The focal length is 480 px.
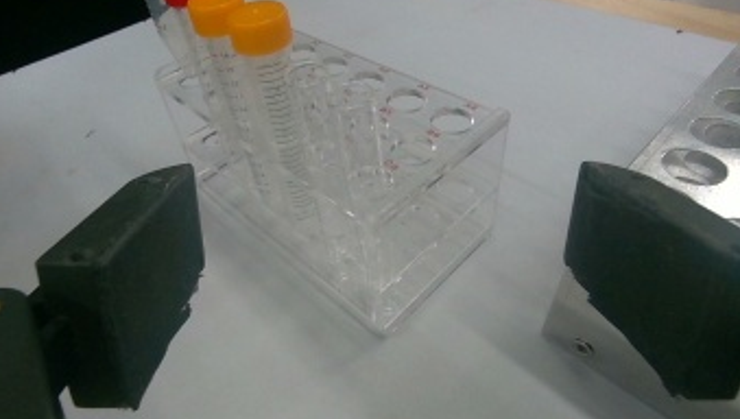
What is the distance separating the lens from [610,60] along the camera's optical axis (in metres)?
0.345

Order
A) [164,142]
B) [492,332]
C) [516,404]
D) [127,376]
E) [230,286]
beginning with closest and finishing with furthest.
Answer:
1. [127,376]
2. [516,404]
3. [492,332]
4. [230,286]
5. [164,142]

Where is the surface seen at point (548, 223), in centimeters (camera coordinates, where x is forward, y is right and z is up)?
(24.2, 9.0, -0.7)

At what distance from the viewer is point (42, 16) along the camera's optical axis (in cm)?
61.7

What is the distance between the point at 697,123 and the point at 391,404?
153 millimetres

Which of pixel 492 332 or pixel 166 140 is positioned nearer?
pixel 492 332

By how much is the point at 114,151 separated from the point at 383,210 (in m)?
0.235

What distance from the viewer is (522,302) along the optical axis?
21.2cm

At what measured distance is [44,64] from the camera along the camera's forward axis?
1.326ft

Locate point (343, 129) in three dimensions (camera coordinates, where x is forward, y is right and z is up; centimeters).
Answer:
(19.1, -1.1, 3.2)

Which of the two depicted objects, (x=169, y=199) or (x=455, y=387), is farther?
(x=455, y=387)

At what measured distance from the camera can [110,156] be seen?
0.306 meters

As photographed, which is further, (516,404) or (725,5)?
(725,5)

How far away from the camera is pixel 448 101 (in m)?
0.200

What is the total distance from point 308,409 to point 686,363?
0.142 m

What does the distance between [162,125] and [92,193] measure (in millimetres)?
71

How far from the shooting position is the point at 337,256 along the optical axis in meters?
0.194

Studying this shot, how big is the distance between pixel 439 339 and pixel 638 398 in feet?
0.245

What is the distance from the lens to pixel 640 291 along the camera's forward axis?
0.082 meters

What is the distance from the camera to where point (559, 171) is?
0.268m

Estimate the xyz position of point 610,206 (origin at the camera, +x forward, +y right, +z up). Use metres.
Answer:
(0.085, 0.042, 0.001)

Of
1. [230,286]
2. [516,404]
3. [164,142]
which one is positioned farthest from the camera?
[164,142]

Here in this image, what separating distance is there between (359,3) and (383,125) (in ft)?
0.977
